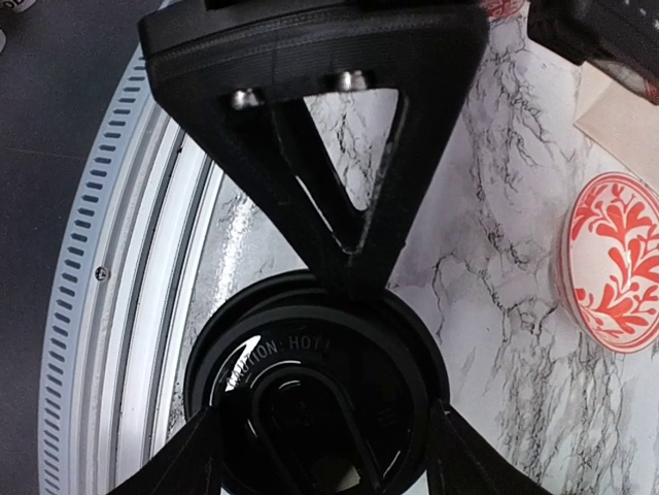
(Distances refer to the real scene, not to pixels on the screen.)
Point column 552, row 161 and point column 303, row 301: distance? 242 millimetres.
Guess how far point column 623, row 217 is from the lens. 193 millimetres.
How far is point column 555, row 98 from point column 475, row 180? 125 millimetres.
